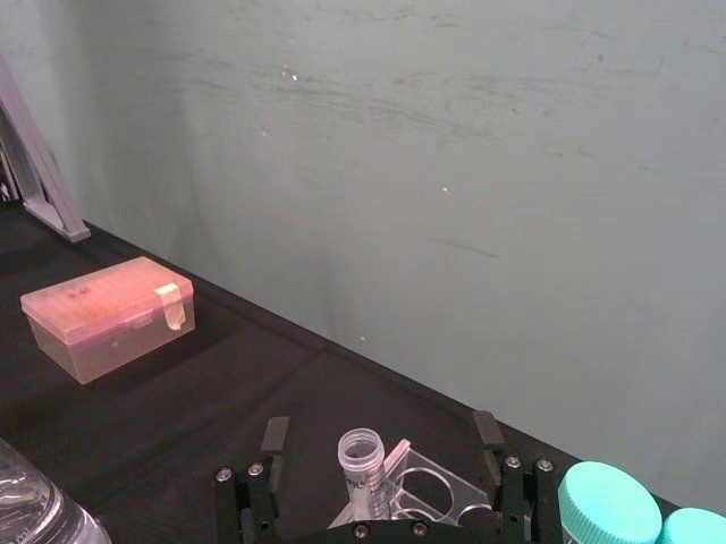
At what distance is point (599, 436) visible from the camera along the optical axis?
718 millimetres

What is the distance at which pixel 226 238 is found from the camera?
106.4cm

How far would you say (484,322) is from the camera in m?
0.75

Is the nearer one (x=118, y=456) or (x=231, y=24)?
(x=118, y=456)

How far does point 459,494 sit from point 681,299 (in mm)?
447

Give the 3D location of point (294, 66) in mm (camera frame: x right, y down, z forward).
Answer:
(-118, -364, 782)

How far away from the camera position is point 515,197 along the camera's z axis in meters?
0.64

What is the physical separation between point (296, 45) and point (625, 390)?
0.77 meters

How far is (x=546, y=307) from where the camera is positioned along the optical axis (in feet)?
2.23

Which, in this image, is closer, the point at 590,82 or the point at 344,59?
the point at 590,82

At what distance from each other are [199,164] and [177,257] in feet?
1.07

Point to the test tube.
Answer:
[361, 459]

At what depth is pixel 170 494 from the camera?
30.2cm

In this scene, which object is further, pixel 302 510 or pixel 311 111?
pixel 311 111

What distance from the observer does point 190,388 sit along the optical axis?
38.0 centimetres

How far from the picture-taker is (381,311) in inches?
34.48

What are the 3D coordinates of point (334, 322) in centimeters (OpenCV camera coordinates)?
(-5.9, 10.7, 96.6)

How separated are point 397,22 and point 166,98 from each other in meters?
0.60
